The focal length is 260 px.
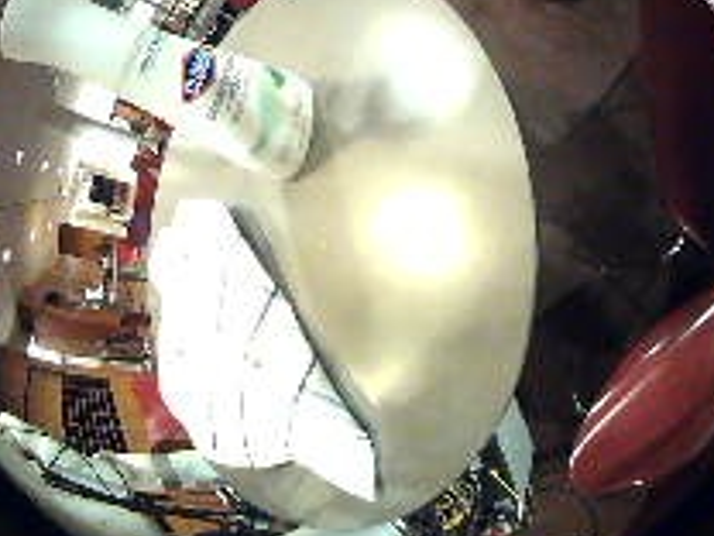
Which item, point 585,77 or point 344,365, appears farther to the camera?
point 585,77

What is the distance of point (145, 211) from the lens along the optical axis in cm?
124.2

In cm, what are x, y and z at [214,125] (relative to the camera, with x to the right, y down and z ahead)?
(-10.1, -8.9, 14.4)

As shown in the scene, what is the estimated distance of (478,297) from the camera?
0.422 feet

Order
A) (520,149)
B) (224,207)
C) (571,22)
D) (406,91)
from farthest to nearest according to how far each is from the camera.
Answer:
(571,22), (224,207), (406,91), (520,149)

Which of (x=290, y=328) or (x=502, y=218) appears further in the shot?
(x=290, y=328)

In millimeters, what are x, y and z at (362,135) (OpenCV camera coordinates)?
(4, -94, 169)

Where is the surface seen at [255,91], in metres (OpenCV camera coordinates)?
(-0.078, -0.123, 0.150)

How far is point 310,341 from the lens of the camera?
0.21 m

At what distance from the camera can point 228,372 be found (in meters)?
0.23

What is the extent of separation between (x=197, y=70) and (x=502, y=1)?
128.9 cm

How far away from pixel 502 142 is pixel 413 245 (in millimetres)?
75

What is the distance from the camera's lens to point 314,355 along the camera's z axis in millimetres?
197

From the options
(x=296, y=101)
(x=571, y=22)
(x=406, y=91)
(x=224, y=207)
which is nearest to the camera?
(x=406, y=91)

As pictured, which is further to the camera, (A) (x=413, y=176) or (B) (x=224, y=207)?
(B) (x=224, y=207)

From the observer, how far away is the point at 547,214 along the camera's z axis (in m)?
0.68

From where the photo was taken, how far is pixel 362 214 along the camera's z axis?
0.17m

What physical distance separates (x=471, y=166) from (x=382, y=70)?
4.19 inches

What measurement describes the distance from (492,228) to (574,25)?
112.4 centimetres

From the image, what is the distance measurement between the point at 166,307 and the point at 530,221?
36.3cm

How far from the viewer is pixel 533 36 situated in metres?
0.56

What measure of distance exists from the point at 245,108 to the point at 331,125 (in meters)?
0.07

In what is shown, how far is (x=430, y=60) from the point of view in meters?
0.13
